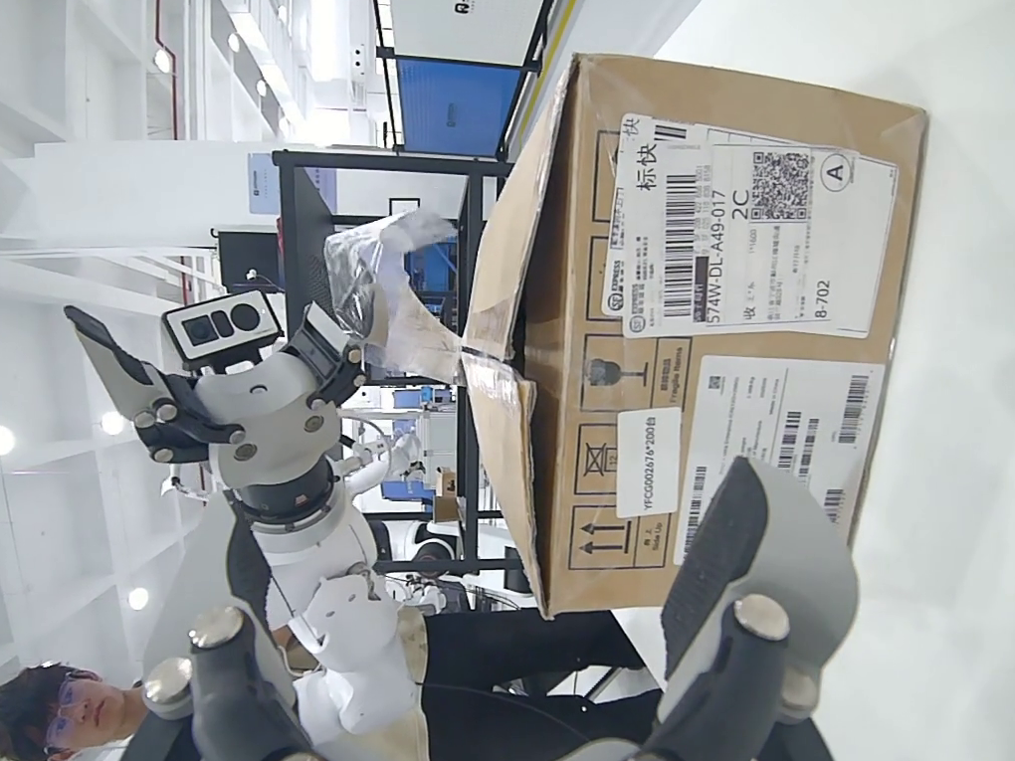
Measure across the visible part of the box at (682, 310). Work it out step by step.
Real size ≈ 23.8 cm
Opposite edges: (638, 604), (719, 70)
Apparent size = √((719 − 638)² + (604 − 70)²) = 540 px
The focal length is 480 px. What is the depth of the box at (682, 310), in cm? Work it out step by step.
Depth = focal length × real size ÷ apparent size = 480 × 23.8 ÷ 540 = 21.2 cm
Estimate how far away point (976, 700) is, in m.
0.183
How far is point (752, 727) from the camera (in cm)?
6.2
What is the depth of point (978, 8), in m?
0.164
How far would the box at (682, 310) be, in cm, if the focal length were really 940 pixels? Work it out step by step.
Depth = focal length × real size ÷ apparent size = 940 × 23.8 ÷ 540 = 41.4 cm
